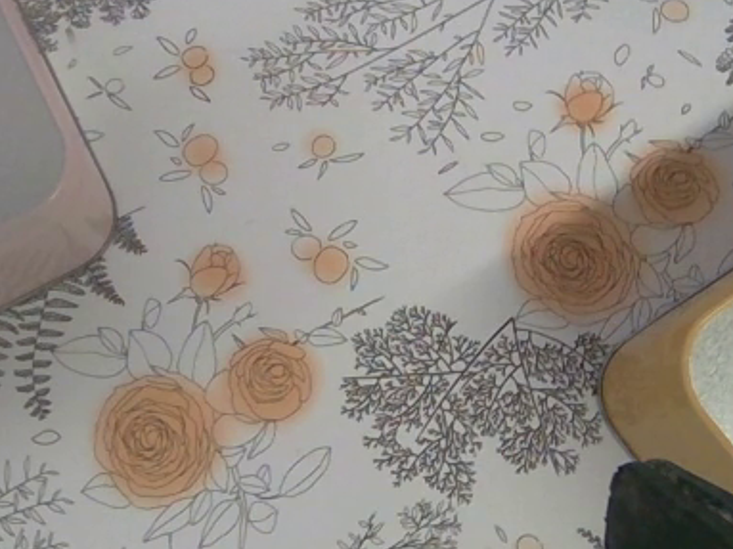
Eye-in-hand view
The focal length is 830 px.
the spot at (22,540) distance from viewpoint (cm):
25
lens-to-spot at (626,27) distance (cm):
31
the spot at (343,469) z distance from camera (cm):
26
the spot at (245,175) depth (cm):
28
